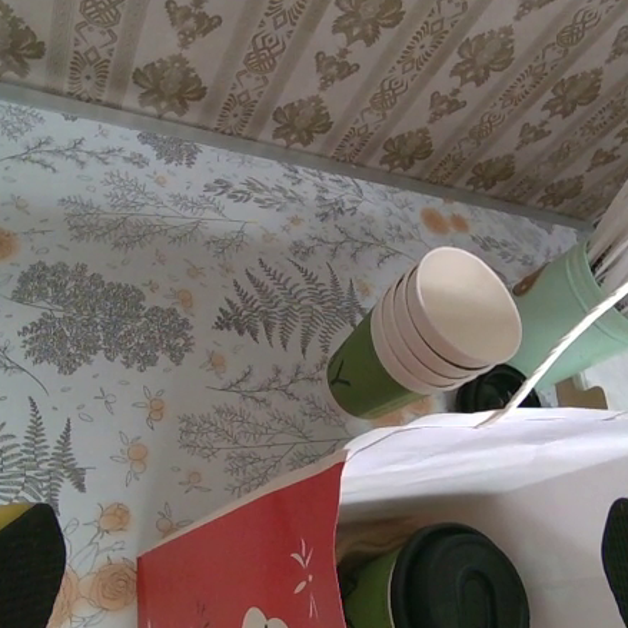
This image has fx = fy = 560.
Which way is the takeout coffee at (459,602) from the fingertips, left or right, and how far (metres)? 0.071 metres right
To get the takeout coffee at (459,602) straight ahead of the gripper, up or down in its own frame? down
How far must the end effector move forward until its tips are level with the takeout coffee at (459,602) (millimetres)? 130 millimetres
